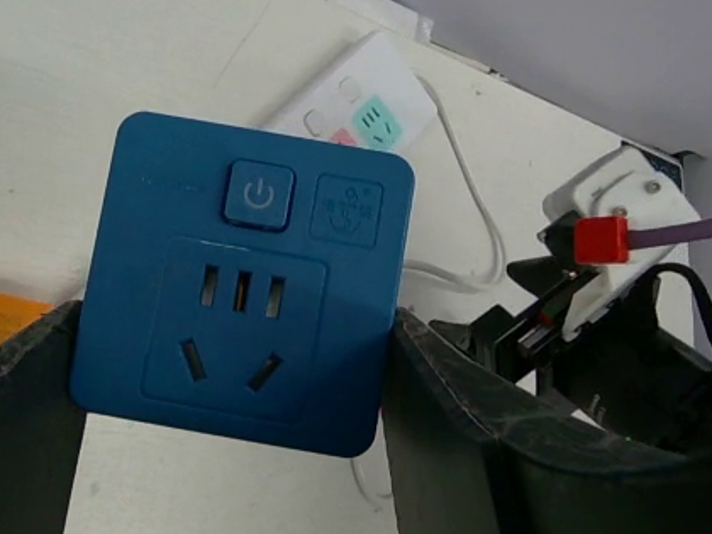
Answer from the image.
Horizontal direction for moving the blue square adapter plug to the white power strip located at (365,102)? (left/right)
right
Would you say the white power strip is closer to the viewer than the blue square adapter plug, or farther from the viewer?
farther
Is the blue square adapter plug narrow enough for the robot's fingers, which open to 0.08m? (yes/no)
yes
